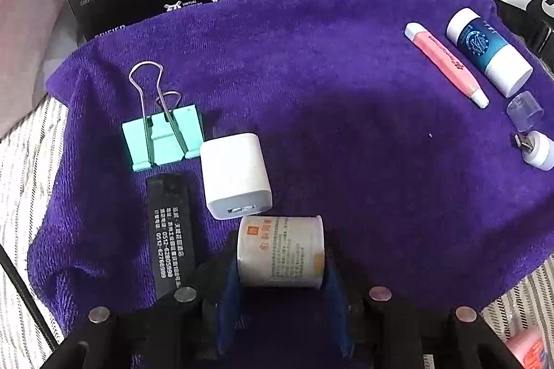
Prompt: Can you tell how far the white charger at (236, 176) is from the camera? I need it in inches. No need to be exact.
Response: That's 5in.

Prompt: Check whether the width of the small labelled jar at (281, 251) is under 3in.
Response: yes

